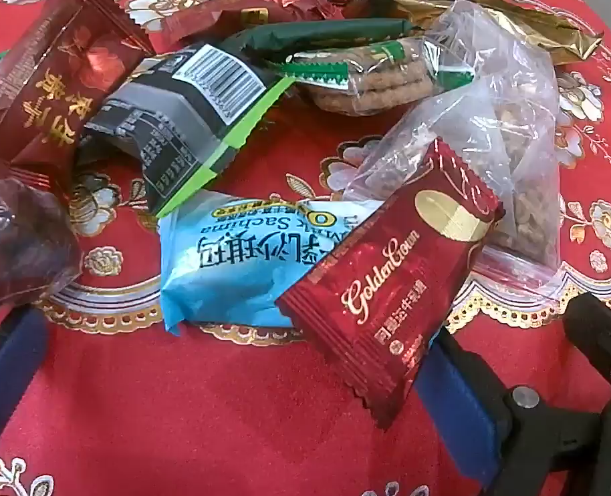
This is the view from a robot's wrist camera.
Is the bench at <159, 420> more distant from the camera than 6 cm? Yes or no? -> Yes.
Tell me the distance from the viewpoint to point <349, 469>. -> 10.2 cm.
How far does point <259, 397> sit from the bench at <159, 420>? -> 2.8 cm.
Would you say point <259, 397> lies more than 8 cm from where the camera is? Yes or no? -> Yes.
Give the 3D distance separating point <59, 3> and point <282, 88>. -> 8.4 cm.
Depth to point <59, 3>, please. -> 10.3 cm.
Is the gap between the camera and point <267, 69> smaller than 20 cm? Yes or no? -> Yes.
